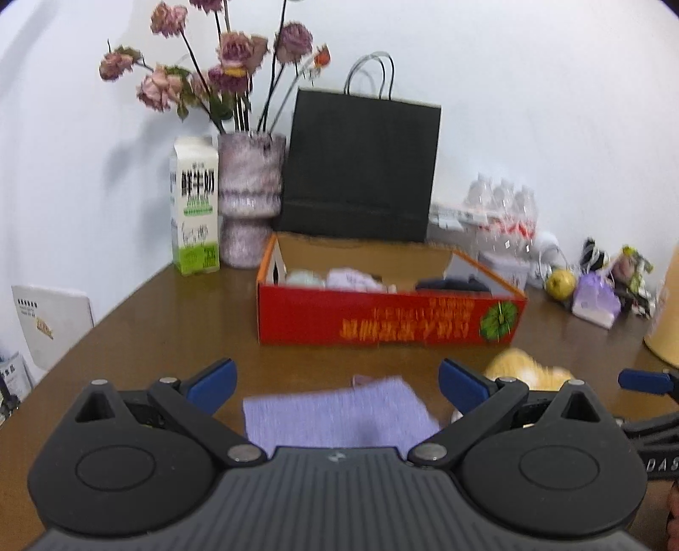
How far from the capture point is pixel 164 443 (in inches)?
2.19

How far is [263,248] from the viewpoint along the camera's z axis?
0.55 metres

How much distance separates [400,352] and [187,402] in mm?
286

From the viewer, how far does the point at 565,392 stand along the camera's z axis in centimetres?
7.6

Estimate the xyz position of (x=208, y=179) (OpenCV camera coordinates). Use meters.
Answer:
(-0.209, -0.165, 0.462)

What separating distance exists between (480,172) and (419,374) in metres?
0.51

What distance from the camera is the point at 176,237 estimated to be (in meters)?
0.47

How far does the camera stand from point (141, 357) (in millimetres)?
270

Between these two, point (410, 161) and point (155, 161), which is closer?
point (410, 161)

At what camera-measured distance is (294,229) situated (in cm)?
52.9

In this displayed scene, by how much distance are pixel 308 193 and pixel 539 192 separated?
552 millimetres

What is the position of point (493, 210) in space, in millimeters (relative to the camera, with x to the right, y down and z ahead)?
(338, -156, 618)

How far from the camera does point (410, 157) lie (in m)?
0.49

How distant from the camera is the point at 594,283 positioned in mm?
458

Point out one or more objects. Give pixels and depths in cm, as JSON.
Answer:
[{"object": "purple cloth", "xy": [339, 417], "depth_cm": 23.0}]

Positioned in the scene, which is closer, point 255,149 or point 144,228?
point 255,149

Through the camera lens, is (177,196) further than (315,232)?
No

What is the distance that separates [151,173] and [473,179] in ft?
2.32
